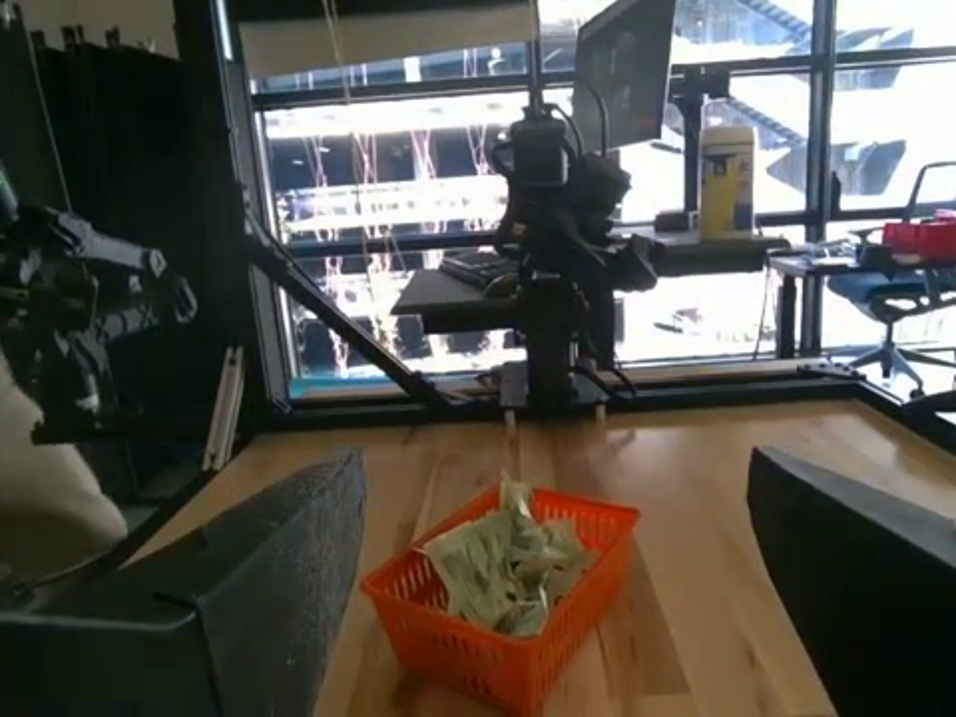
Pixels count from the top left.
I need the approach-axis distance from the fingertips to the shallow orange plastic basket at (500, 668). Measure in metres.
Roughly 0.156 metres.

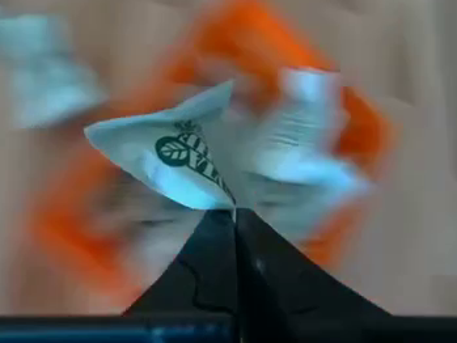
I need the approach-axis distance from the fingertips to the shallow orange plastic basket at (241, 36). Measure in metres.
Roughly 0.151 metres.

